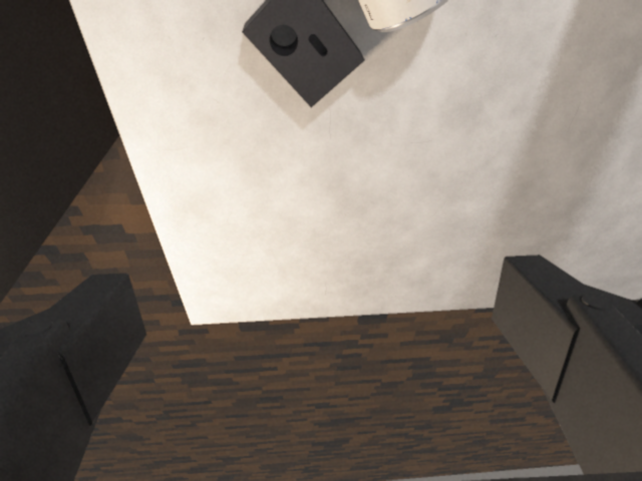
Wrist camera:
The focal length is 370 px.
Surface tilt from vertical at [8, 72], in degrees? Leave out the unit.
0

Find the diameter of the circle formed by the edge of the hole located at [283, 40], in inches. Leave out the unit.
0.9

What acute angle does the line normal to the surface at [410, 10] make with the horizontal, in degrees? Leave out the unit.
72

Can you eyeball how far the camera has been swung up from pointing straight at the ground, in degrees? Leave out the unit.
42

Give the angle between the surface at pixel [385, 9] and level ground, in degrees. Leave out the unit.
43

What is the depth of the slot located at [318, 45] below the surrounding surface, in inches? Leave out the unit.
0.4

